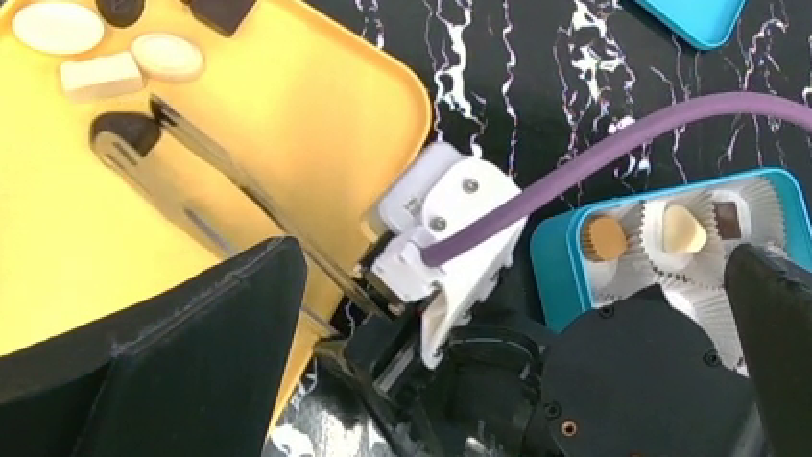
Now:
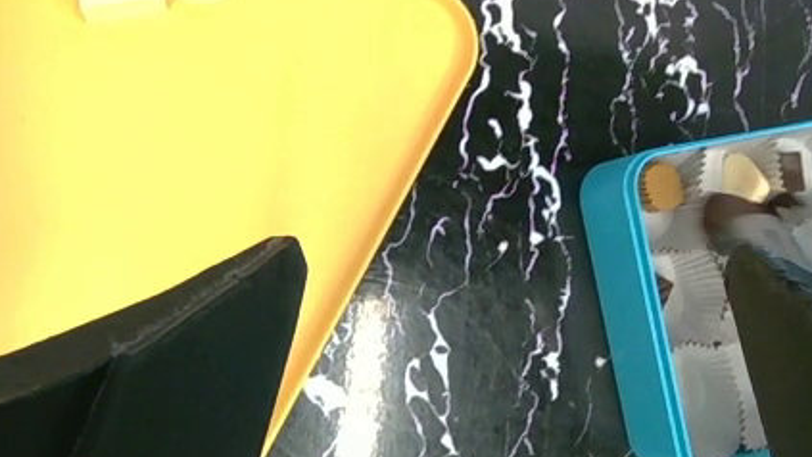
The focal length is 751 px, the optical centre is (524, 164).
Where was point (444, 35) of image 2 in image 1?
[398, 103]
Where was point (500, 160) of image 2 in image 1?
hidden
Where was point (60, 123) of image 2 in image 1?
[43, 195]
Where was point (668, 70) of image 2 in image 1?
[610, 129]
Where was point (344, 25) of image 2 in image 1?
[307, 98]
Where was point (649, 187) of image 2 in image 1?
[594, 238]
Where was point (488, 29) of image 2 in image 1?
[441, 97]
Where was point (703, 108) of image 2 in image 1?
[644, 164]
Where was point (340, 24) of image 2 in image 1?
[304, 96]
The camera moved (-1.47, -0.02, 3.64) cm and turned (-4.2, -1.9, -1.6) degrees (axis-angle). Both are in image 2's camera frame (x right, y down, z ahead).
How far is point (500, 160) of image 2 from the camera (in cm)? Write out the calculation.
Match in image 1: hidden, so can't triangulate
Depth by eye: about 42.9 cm
